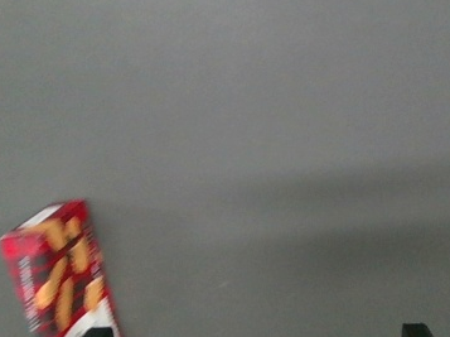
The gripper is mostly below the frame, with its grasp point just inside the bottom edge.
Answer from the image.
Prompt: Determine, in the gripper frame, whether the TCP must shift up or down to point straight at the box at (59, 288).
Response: down

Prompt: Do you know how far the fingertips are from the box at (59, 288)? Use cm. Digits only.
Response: 41.7

